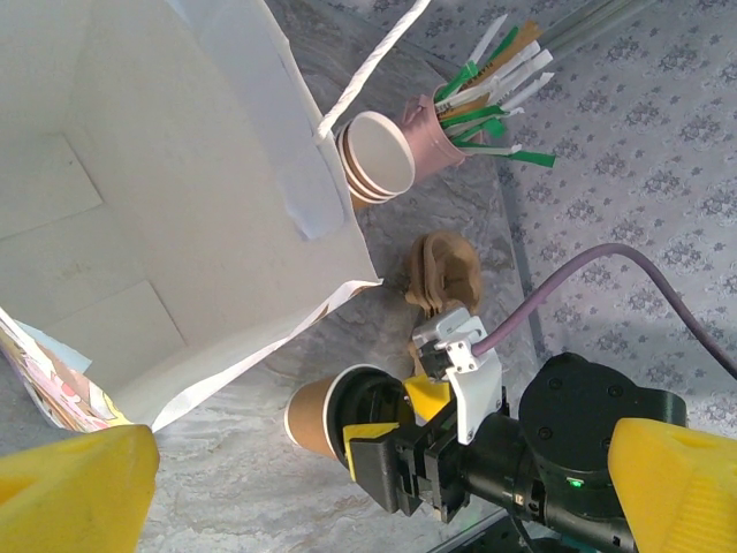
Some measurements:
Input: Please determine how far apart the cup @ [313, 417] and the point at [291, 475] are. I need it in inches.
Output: 3.7 inches
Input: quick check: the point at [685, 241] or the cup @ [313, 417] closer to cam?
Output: The cup @ [313, 417]
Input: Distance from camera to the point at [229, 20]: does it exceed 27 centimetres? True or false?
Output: False
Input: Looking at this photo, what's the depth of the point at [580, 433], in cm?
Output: 20.4 centimetres
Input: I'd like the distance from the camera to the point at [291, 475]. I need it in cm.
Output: 43.3 centimetres
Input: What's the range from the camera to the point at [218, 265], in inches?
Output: 11.7 inches
